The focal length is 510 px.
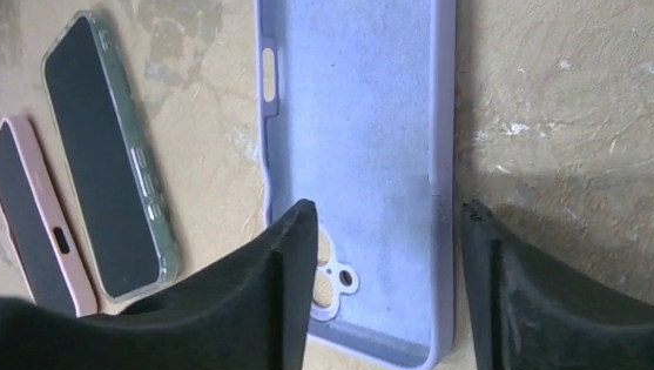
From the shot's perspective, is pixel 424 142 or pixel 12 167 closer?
pixel 424 142

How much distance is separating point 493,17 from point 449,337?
0.10m

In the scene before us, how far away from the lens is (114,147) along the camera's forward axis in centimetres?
27.5

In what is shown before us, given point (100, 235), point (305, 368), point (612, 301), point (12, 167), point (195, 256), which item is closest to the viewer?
point (612, 301)

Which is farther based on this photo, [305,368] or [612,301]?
[305,368]

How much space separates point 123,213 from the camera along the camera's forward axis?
279mm

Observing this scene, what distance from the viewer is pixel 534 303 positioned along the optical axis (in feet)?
0.25

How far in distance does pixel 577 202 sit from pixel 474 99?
0.04 metres

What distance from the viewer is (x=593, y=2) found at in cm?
11.8

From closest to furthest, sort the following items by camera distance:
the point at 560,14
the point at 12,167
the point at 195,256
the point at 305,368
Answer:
1. the point at 560,14
2. the point at 305,368
3. the point at 195,256
4. the point at 12,167

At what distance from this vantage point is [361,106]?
6.68 inches

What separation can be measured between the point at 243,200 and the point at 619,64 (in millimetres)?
159

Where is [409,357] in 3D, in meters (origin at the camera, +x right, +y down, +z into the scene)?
(0.028, 0.057, 0.171)

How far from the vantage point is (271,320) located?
0.10 m

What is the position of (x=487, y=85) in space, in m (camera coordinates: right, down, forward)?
(0.047, -0.029, 0.142)

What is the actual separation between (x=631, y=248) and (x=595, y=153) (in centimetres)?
2.6

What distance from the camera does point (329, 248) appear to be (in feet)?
0.64

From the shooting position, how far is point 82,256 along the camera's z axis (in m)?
0.35

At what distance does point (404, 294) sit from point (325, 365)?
2.33 inches

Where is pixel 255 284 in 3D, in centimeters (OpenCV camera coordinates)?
(-1.2, 1.7, 9.1)

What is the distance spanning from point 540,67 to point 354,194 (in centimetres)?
7.6

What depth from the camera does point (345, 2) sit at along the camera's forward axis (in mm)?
167

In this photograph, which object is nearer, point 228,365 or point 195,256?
point 228,365
